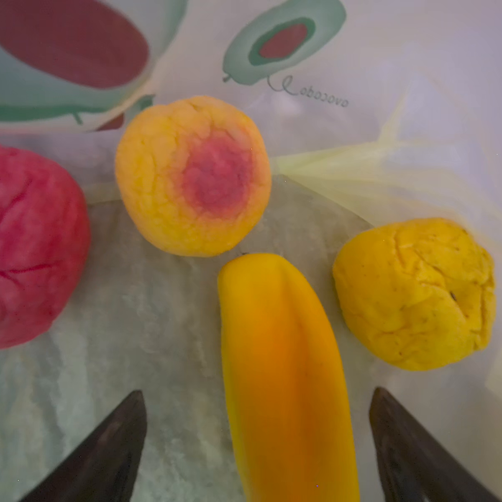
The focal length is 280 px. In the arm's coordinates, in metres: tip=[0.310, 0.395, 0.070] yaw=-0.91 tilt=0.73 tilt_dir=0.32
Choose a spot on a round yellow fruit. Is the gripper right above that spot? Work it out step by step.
Round yellow fruit: at (413, 270)
Going straight down, the gripper lands at: (247, 399)
Offset right in the picture ≈ 0.069 m
Offset up in the picture ≈ 0.044 m
Picture right, in the arm's axes = (cos(yaw), sin(yaw)) = (cos(-0.91), sin(-0.91)) = (0.614, -0.790)
Picture up, in the arm's axes = (-sin(yaw), cos(yaw)) = (0.790, 0.614)
Move = offset right · picture right + offset up · picture up = 0.069 · (0.614, -0.790) + 0.044 · (0.790, 0.614) = (0.077, -0.027) m
Goal = tip + move = (0.310, 0.395) + (0.077, -0.027) = (0.387, 0.368) m
Distance to move = √(0.077² + (-0.027)²) = 0.082 m
Lined up (within 0.02 m)? 0.082 ≥ 0.02, so no
